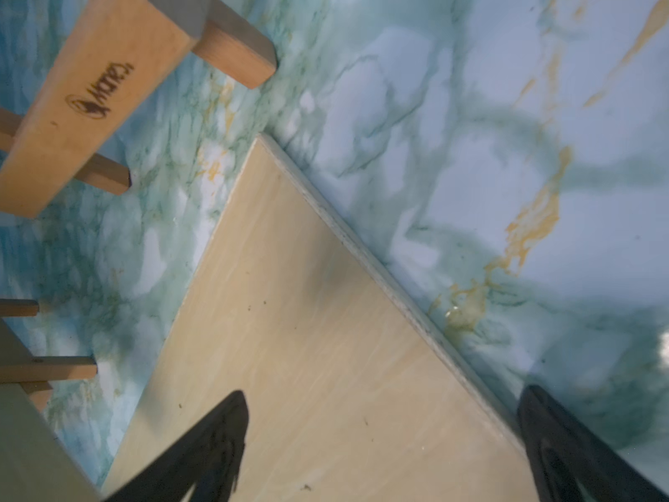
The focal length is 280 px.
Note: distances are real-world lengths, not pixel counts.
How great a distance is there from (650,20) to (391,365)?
128 millimetres

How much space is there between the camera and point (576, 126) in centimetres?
7.2

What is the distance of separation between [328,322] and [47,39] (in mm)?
321

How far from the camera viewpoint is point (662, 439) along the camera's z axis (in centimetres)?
6.8

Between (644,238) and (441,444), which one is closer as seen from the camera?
(644,238)

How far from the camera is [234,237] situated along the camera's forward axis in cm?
16.1

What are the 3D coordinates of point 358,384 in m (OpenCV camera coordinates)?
(0.011, 0.055, 0.124)

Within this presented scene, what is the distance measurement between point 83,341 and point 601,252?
1.279ft

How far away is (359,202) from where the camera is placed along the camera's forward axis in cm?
11.6

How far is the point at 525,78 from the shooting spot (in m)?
0.078

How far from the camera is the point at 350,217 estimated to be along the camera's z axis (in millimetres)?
120

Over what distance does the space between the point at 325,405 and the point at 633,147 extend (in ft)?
0.479

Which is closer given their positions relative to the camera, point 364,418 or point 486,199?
point 486,199

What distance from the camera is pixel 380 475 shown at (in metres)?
0.124

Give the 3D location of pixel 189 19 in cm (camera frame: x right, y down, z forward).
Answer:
(-4.4, -6.7, 9.3)

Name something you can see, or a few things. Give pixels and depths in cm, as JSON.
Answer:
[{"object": "board", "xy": [329, 369], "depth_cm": 13.2}, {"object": "bare wooden easel", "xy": [68, 113], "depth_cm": 12.3}]

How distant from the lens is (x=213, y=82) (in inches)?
6.32

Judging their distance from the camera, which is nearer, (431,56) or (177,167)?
(431,56)
